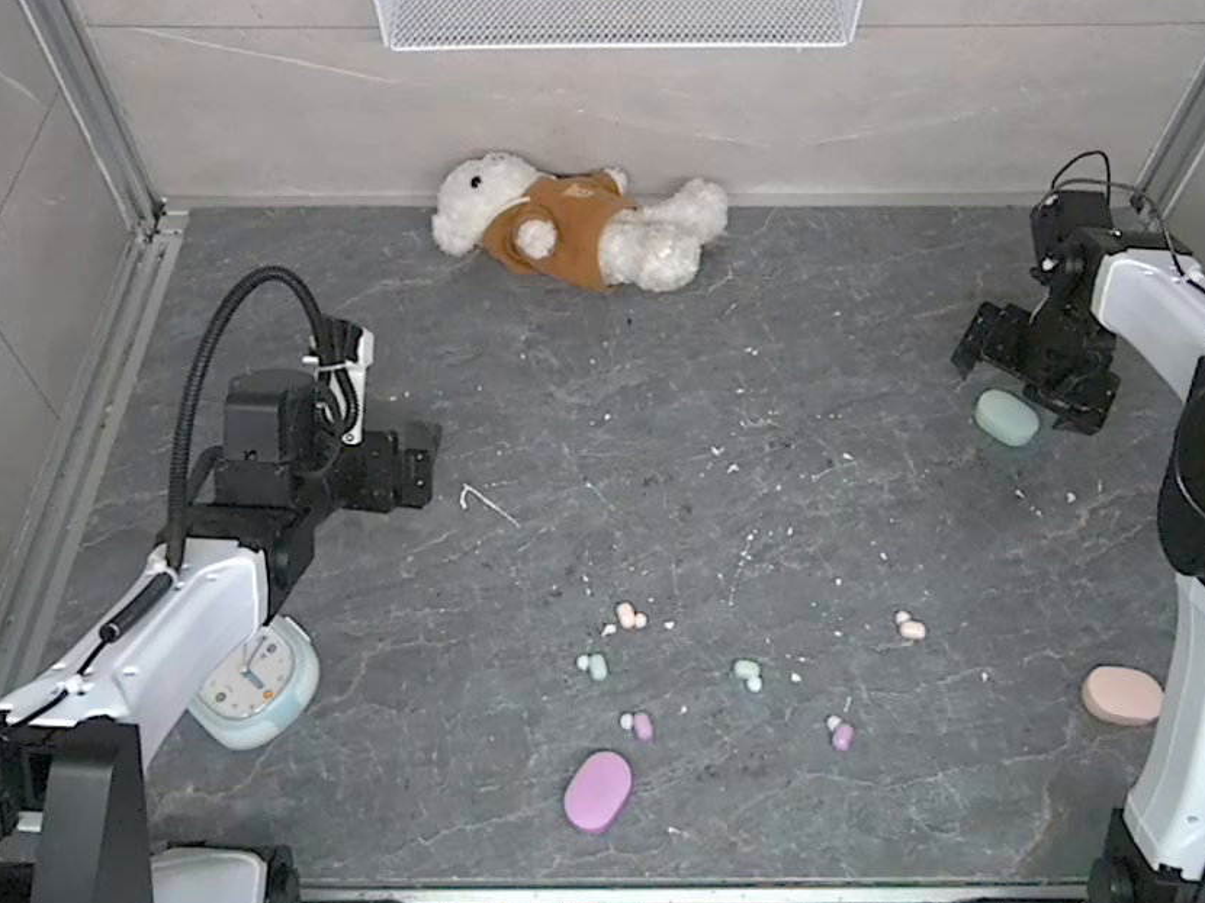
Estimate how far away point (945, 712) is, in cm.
86.8
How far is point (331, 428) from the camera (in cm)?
80.9
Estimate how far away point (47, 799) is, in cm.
46.3
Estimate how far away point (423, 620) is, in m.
0.916
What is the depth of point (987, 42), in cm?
111.0
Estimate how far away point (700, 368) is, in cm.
108.4
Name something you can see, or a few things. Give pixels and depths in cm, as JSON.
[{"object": "white teddy bear brown hoodie", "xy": [584, 224], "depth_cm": 109.2}, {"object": "purple earbud case", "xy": [600, 787], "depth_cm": 80.8}]
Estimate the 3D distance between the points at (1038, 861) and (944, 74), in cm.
74.8
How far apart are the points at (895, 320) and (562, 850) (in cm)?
61.9
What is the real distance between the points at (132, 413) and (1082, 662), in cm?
90.8
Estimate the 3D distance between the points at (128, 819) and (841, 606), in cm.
63.5
